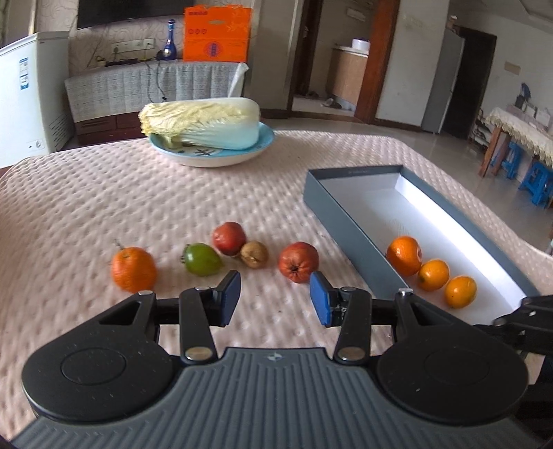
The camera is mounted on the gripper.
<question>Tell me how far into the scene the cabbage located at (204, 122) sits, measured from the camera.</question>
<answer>35.2 cm</answer>
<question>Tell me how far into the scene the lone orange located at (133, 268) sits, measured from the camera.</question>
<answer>17.3 cm</answer>
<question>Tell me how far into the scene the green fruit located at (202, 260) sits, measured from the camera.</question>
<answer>20.1 cm</answer>
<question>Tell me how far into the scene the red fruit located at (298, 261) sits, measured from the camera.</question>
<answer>20.4 cm</answer>
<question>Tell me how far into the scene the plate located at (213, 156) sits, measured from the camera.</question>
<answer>31.9 cm</answer>
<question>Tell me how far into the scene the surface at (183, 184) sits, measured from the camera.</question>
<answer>31.8 cm</answer>
